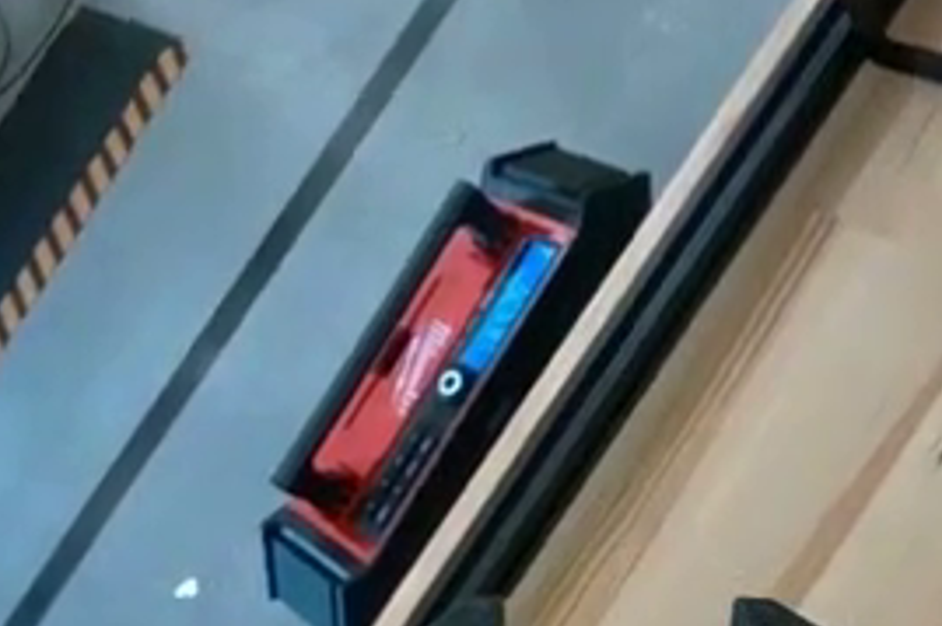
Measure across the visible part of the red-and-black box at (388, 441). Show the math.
Physical size ≈ 51.9 cm
Opposite edges: (284, 599), (577, 159)
Size in the image = √((577 − 284)² + (599 − 159)²) = 529 px
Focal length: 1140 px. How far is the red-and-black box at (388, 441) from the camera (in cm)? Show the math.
Distance = focal length × physical size / size in the image = 1140 × 51.9 / 529 = 111.8 cm
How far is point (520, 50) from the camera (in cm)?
180.3
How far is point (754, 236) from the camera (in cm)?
42.6
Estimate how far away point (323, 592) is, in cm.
107.7
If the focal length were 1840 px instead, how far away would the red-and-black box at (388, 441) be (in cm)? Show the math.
Distance = focal length × physical size / size in the image = 1840 × 51.9 / 529 = 180.5 cm
